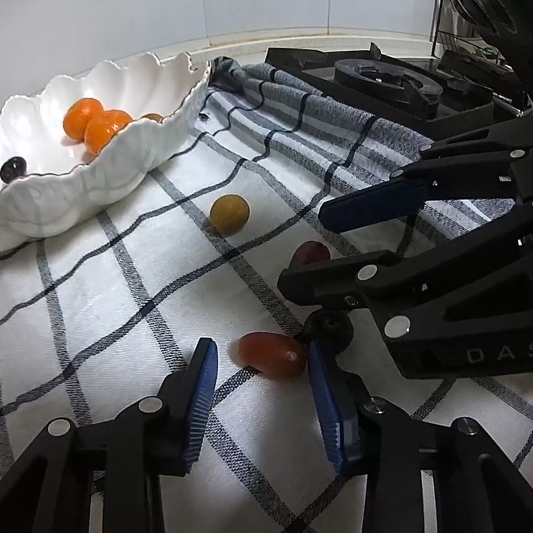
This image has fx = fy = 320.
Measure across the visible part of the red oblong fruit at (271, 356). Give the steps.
Actual size ≈ 1.9 cm
Edges: (268, 377), (275, 333)
Apparent size = sqrt((275 - 268)^2 + (377 - 333)^2) = 45 px
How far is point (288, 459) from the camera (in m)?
0.10
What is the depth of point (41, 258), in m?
0.17
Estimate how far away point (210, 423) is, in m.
0.12
